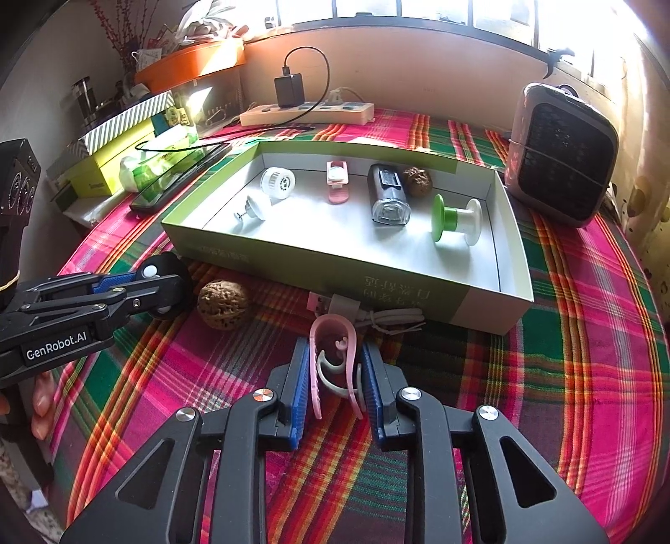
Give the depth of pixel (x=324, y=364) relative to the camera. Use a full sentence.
The range from the camera to pixel (x=324, y=364) is 11 cm.
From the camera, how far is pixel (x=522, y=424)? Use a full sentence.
The depth of pixel (x=522, y=424) is 9 cm.
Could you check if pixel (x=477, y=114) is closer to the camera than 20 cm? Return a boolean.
False
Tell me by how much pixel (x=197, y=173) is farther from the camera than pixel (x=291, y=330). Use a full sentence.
The depth gap between pixel (x=291, y=330) and the farther pixel (x=197, y=173) is 14 cm.
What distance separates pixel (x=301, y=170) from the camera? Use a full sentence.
The camera sees pixel (x=301, y=170) at a depth of 25 cm.
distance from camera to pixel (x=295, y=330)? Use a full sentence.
The depth of pixel (x=295, y=330) is 14 cm.
